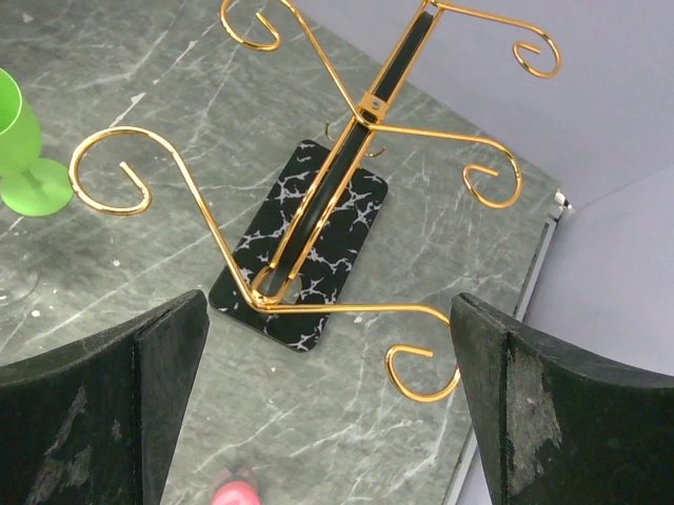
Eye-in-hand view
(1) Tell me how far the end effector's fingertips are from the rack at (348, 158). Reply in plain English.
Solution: The rack at (348, 158) is located 151 mm from the end effector's fingertips.
